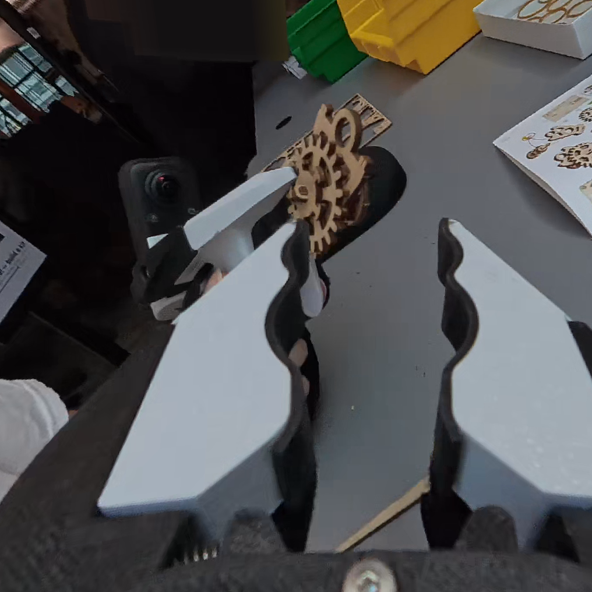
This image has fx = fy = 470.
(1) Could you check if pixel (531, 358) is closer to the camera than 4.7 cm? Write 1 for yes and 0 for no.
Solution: 0
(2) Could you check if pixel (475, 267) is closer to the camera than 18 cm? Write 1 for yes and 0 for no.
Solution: 1
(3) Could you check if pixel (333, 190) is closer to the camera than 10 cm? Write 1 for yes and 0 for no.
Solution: 0
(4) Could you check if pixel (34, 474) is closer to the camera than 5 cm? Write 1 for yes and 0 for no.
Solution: 0
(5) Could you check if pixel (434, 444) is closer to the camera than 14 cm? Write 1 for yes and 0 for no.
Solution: 0
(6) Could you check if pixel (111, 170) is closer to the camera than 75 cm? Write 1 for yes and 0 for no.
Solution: 0
